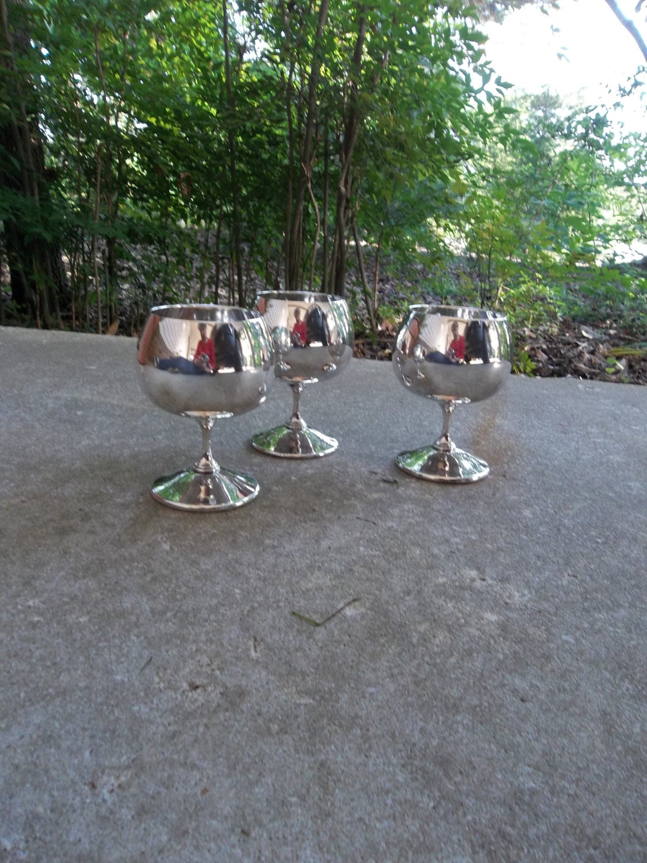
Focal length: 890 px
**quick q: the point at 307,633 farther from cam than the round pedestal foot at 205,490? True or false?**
False

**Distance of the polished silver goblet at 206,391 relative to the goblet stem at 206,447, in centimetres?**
6.2 cm

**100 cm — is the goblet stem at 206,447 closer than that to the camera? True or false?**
True

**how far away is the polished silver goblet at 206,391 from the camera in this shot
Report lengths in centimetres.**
52.1 cm

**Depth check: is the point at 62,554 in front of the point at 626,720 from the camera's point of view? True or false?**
False

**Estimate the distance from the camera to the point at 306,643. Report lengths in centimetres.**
42.6 cm

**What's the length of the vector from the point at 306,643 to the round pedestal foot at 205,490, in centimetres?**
16.0 cm

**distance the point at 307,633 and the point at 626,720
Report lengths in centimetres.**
15.1 cm

